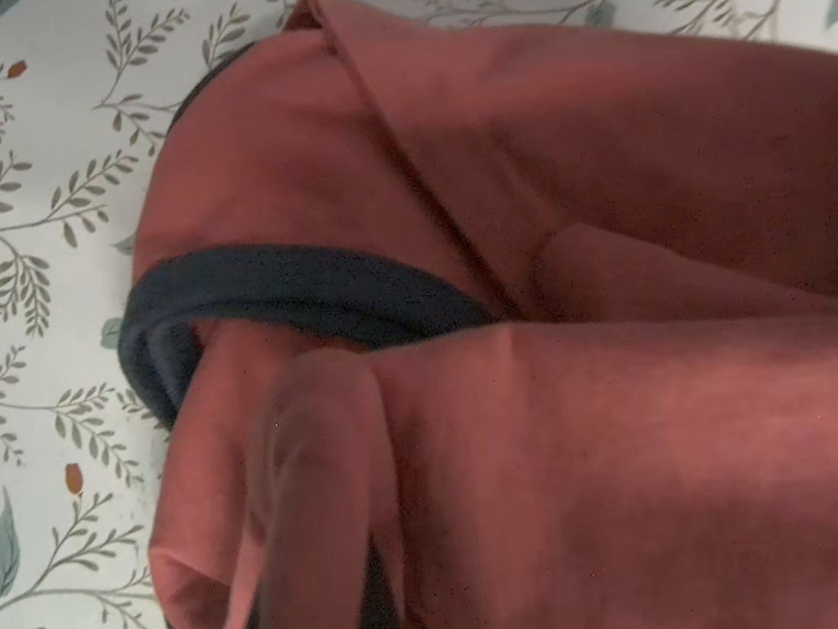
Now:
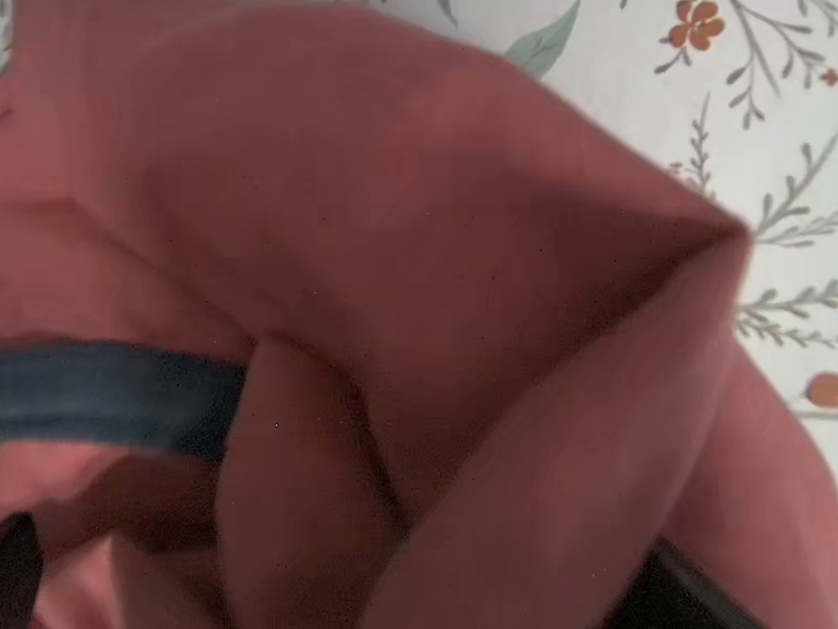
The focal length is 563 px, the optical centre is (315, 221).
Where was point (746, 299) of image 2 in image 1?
hidden
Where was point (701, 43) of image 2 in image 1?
hidden
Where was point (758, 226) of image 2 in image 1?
hidden
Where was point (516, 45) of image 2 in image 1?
hidden
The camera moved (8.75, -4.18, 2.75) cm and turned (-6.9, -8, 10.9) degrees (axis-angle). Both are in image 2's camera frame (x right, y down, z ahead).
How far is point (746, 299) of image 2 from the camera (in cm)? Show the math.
Same point in image 1: hidden, so can't triangulate
Depth ≈ 14.4 cm
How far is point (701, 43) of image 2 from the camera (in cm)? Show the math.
Same point in image 1: hidden, so can't triangulate
Depth ≈ 14.9 cm
